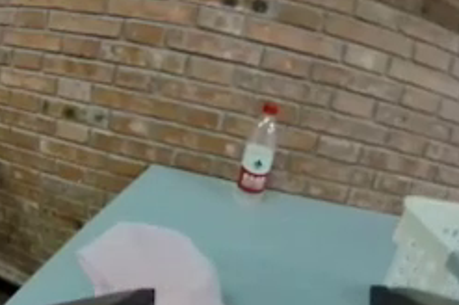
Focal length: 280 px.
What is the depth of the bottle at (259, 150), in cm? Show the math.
True size ≈ 20.1 cm
Edge pixels: (249, 194), (271, 103)
Apparent size = sqrt((271 - 249)^2 + (194 - 103)^2) = 94 px
Distance from the camera = focal length * true size / apparent size = 280 * 20.1 / 94 = 59.9 cm
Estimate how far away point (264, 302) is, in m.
0.375
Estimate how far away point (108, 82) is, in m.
0.666
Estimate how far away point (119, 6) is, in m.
0.615
